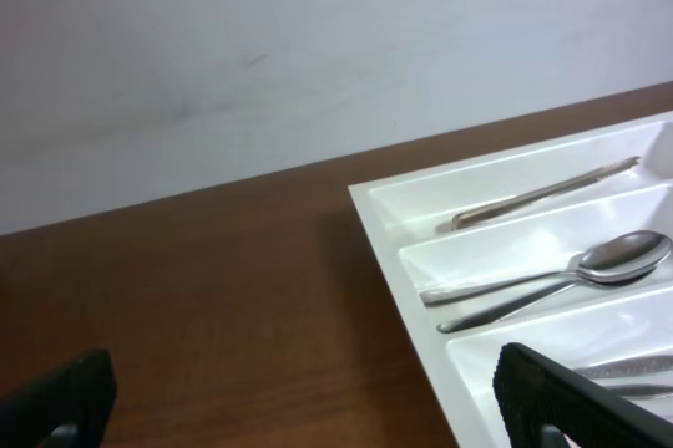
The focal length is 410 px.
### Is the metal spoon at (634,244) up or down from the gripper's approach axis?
down

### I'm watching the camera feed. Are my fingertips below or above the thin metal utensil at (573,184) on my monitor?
below

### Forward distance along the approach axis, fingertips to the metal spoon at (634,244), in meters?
0.212 meters

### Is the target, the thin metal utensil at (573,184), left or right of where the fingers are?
right

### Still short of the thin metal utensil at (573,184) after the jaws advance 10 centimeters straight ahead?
yes

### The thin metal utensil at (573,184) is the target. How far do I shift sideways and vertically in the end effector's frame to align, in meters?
right: 0.285 meters; down: 0.078 meters

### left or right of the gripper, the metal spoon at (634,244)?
right

